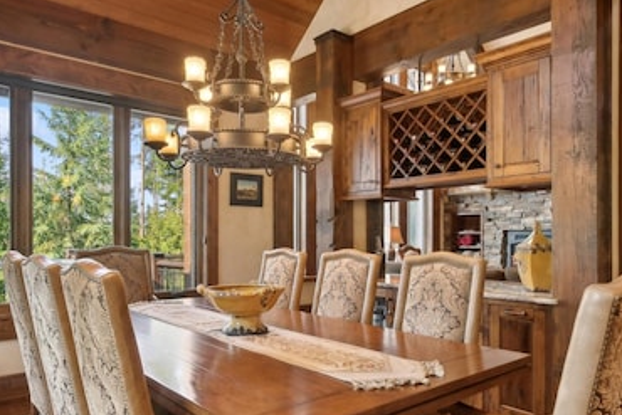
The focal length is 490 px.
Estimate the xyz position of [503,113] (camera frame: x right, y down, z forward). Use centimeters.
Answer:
(125, -60, 319)

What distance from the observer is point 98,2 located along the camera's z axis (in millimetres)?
3997

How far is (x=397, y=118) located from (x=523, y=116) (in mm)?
1141

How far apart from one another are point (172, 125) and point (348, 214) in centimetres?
188

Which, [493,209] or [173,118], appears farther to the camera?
[493,209]

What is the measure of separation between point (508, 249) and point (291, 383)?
7641mm

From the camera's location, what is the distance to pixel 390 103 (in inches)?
157

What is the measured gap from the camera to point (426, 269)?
2391 mm

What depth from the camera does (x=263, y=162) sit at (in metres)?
2.51

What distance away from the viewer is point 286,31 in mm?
4810

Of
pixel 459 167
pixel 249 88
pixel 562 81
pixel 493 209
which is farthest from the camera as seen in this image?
pixel 493 209

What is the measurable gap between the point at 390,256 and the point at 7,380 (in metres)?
5.96

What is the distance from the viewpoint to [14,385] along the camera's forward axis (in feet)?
11.6

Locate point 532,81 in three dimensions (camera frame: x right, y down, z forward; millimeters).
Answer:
(1365, -769, 3038)

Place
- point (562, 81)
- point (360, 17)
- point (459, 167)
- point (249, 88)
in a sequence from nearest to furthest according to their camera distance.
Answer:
point (249, 88)
point (562, 81)
point (459, 167)
point (360, 17)

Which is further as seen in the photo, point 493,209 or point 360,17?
point 493,209

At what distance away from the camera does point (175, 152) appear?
2.61m

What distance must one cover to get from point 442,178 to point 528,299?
3.82ft

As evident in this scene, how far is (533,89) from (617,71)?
1.45 feet

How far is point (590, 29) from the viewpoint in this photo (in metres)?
2.70

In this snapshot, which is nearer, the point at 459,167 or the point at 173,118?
the point at 459,167

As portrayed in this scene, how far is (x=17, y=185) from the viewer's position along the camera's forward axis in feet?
12.3

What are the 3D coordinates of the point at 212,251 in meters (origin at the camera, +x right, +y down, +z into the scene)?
(-0.95, 0.44, 4.71)
